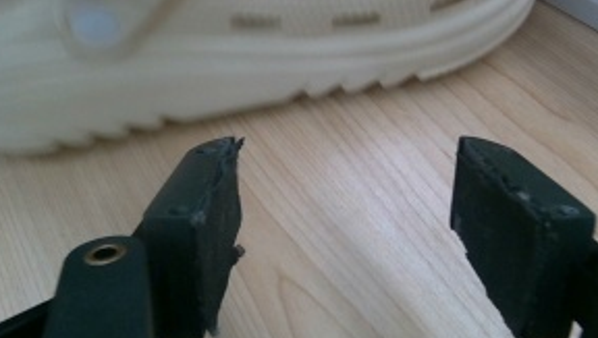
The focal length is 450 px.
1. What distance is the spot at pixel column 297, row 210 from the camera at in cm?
17.7 cm or so.
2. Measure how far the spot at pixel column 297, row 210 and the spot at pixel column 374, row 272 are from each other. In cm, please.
~3.8 cm
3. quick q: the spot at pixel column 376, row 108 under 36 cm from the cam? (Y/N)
Y
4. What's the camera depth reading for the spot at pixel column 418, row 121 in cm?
18.7 cm, roughly.
